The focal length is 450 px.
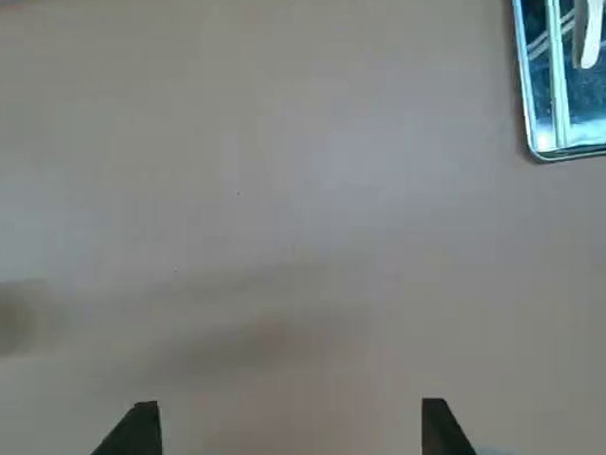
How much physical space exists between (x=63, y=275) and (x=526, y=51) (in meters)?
0.665

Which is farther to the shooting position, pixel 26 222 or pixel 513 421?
pixel 26 222

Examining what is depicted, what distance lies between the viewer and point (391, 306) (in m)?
0.573

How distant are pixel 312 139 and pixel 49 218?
36.4cm

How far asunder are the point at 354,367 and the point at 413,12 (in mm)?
461

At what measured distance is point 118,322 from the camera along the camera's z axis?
59.8 centimetres

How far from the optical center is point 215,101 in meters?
0.582

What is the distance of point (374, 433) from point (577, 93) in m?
0.509

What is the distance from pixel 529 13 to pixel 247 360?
56.9 cm

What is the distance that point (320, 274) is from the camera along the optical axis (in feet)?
1.898

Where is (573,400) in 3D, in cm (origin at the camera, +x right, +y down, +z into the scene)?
(35.7, 22.8, 56.0)

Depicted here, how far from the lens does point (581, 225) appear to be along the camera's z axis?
1.819 ft

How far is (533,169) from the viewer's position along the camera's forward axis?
0.557 m

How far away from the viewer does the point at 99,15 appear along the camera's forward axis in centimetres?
58.9

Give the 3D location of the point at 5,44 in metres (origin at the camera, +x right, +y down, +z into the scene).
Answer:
(-0.386, -0.237, 0.598)

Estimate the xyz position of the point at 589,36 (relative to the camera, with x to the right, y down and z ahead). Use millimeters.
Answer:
(356, -237, 545)

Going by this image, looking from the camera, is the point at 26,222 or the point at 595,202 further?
the point at 26,222

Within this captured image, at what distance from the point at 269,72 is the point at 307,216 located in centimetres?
18.9

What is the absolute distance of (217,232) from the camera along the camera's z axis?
58.6 centimetres

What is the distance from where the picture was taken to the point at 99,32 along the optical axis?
59.0cm
